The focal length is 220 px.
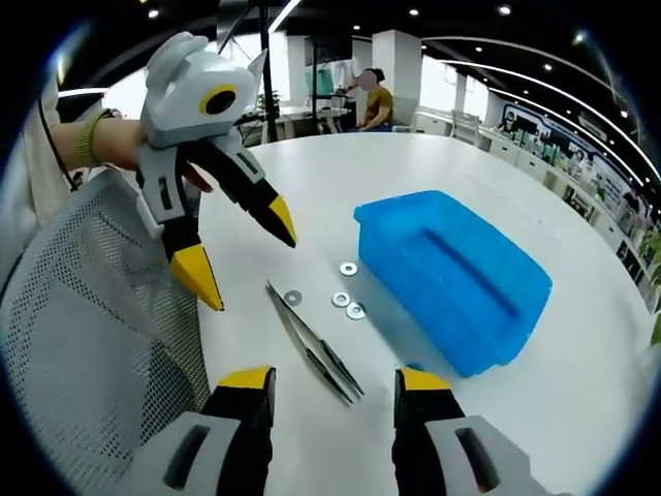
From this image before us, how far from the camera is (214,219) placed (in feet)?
0.885

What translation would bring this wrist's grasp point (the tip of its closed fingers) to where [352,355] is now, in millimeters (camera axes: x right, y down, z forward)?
(9, 3, 18)

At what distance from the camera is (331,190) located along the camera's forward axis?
322 millimetres

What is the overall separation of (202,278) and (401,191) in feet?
1.015

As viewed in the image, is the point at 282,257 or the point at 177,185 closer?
the point at 177,185

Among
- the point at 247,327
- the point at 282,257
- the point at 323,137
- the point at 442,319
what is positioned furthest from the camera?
the point at 323,137

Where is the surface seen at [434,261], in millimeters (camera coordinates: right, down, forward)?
(103, -2, 206)

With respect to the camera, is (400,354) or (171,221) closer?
(171,221)

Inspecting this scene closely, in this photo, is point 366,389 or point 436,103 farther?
point 436,103

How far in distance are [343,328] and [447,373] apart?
0.087 m

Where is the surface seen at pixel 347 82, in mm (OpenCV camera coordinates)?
(157, -2015, 1798)

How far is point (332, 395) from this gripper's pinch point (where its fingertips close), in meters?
0.024

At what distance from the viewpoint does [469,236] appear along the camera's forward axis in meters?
0.194

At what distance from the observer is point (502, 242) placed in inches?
6.31

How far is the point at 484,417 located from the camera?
0.097 metres

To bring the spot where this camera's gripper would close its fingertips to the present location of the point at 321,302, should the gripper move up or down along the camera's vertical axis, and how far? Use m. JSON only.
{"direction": "up", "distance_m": 0.030}

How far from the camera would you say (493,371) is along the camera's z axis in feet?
0.402

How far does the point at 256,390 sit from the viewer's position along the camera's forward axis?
74 mm

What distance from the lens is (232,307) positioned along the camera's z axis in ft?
0.559

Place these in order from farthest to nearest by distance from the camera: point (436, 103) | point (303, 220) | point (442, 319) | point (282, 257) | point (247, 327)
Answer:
point (436, 103)
point (303, 220)
point (282, 257)
point (247, 327)
point (442, 319)

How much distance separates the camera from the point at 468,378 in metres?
0.122

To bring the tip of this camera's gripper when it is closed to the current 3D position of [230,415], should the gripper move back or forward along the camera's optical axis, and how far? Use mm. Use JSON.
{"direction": "back", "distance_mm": 70}

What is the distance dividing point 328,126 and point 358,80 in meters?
0.699

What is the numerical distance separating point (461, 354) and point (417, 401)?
72 millimetres

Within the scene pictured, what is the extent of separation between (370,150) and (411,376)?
0.553 m

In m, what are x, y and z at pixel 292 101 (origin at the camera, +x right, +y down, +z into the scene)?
(-0.747, -2.982, 3.161)

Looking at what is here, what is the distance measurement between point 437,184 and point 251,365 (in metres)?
0.408
